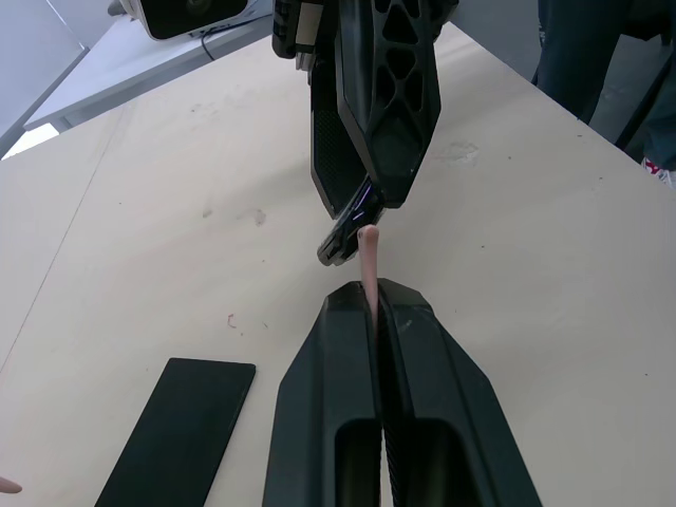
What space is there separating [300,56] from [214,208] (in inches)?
6.94

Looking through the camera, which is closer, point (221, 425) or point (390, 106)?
point (390, 106)

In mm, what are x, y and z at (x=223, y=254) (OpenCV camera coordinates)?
(-71, 0, 267)

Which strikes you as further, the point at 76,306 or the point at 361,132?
the point at 76,306

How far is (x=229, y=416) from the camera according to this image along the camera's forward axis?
0.183 meters

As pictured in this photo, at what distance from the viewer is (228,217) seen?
0.959ft

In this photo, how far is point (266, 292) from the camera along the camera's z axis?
229 millimetres

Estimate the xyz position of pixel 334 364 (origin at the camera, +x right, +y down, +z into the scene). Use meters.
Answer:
(0.000, 0.017, 0.065)

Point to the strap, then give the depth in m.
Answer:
[365, 264], 0.091 m

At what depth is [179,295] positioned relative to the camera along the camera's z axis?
0.843ft

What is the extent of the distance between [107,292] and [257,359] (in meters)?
0.153

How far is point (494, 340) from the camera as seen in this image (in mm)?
164

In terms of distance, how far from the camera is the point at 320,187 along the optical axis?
161 millimetres

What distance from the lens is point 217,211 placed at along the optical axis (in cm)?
30.4

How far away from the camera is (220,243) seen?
0.276 meters

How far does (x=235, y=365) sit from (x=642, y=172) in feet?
0.711

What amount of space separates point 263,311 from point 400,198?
0.135 metres

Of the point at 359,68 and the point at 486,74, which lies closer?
the point at 359,68
